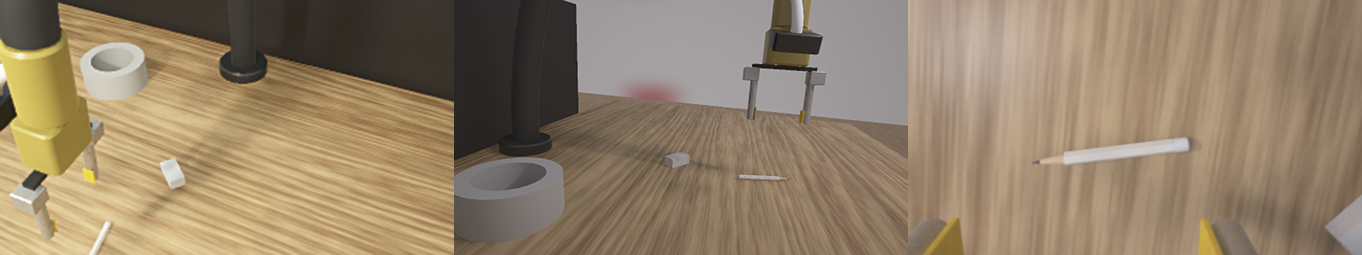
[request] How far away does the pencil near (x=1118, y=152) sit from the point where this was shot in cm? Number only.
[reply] 21
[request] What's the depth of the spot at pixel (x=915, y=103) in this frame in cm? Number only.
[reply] 20
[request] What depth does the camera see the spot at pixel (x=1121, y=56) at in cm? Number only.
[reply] 20
